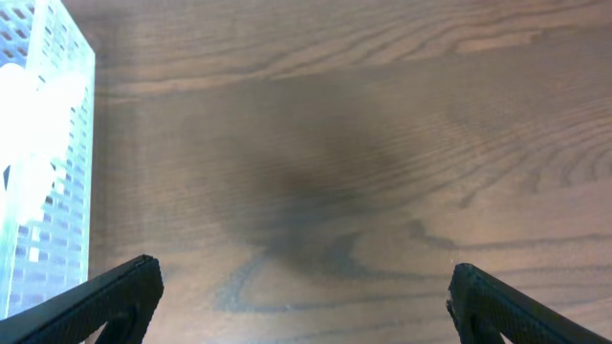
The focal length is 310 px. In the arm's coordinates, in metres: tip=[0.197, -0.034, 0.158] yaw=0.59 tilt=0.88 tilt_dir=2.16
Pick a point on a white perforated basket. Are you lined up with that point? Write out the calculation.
White perforated basket: at (43, 43)
Where the gripper would land if lowered straight down: (302, 307)
Gap right in the picture ≈ -0.211 m
Gap up in the picture ≈ 0.190 m
Picture right, in the arm's axes = (cos(yaw), sin(yaw)) = (cos(0.59), sin(0.59)) = (0.831, 0.556)
Picture up, in the arm's axes = (-sin(yaw), cos(yaw)) = (-0.556, 0.831)
Move = gap right × picture right + gap up × picture up = -0.211 × (0.831, 0.556) + 0.190 × (-0.556, 0.831) = (-0.281, 0.041) m
Target = tip + move = (0.197, -0.034) + (-0.281, 0.041) = (-0.084, 0.007) m
Length of the move = √((-0.281)² + 0.041²) = 0.284 m
Lined up (within 0.02 m)? 0.284 ≥ 0.02, so no
